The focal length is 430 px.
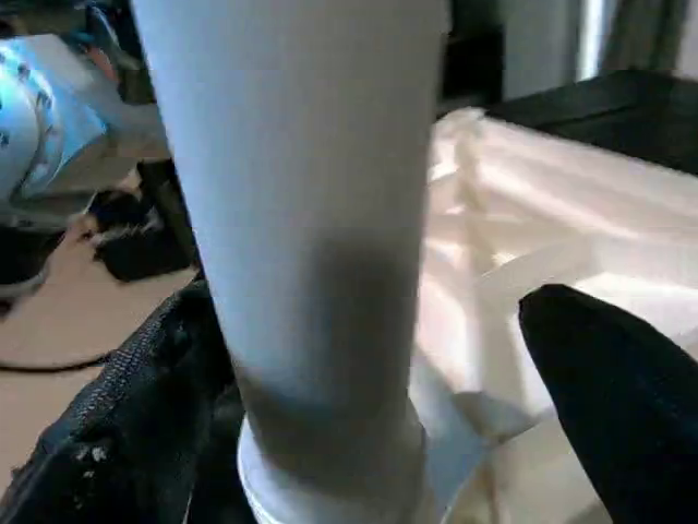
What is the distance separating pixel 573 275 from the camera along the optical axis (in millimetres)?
347

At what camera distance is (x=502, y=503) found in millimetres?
189

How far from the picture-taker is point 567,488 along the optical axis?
7.52 inches

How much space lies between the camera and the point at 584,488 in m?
0.19

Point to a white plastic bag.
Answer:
[544,250]
